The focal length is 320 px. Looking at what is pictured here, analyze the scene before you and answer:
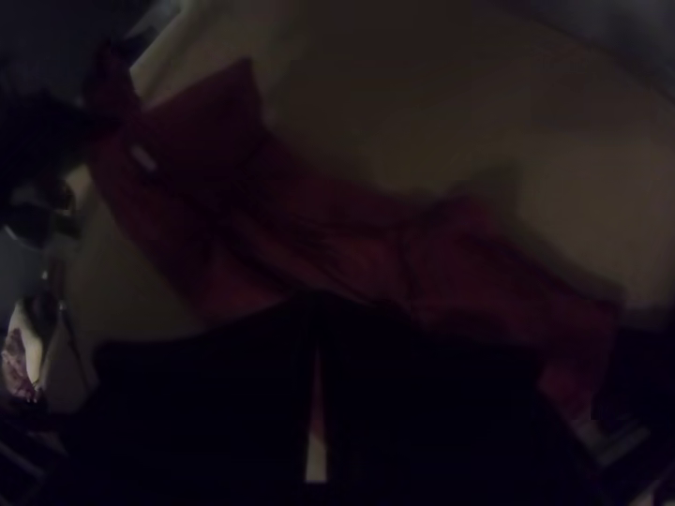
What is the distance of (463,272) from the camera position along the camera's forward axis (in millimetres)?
216

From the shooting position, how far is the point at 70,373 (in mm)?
395

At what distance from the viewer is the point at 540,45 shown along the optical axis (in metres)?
0.230

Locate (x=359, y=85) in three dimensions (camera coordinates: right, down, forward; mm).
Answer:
(24, -170, 298)

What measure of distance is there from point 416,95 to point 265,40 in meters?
0.257

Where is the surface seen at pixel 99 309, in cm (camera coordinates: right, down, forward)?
(-35.4, 9.8, 38.5)

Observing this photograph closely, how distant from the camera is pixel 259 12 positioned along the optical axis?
408 millimetres

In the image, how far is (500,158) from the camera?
9.12 inches

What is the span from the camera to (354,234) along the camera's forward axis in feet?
0.746

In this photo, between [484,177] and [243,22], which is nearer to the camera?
[484,177]

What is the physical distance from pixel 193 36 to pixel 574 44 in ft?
2.072

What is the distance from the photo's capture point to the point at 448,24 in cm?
27.5

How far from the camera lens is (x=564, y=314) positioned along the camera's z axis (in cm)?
18.4

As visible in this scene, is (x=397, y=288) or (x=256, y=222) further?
(x=256, y=222)

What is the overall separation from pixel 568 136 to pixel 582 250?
9.9 cm

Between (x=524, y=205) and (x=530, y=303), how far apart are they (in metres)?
0.075

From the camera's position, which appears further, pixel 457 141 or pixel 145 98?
pixel 145 98
